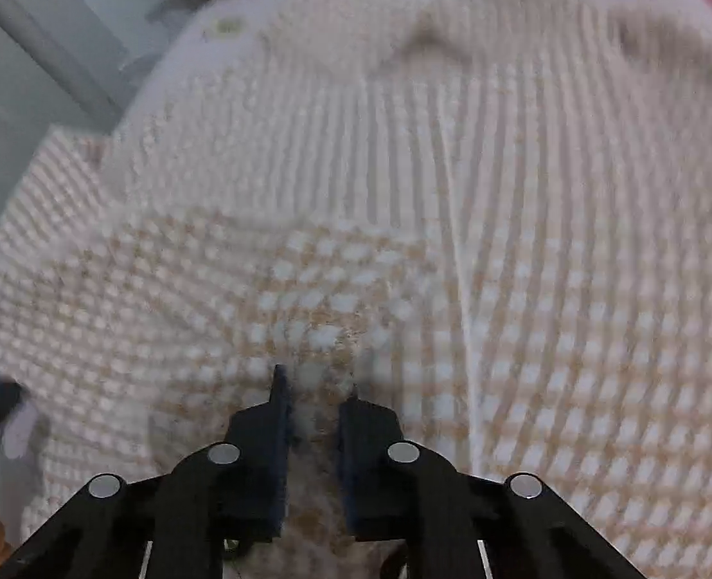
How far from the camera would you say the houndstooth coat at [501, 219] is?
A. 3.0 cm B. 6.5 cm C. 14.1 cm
C.
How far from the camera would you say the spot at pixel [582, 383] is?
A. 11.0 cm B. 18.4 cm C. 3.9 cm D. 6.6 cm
A.
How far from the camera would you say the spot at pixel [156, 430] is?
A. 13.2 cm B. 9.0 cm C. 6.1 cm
A.
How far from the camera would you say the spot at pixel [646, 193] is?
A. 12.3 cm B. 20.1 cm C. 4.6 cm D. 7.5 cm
A.
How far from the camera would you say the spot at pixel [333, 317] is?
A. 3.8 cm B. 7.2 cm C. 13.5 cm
C.
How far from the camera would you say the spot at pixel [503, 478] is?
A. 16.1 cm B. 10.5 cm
B.
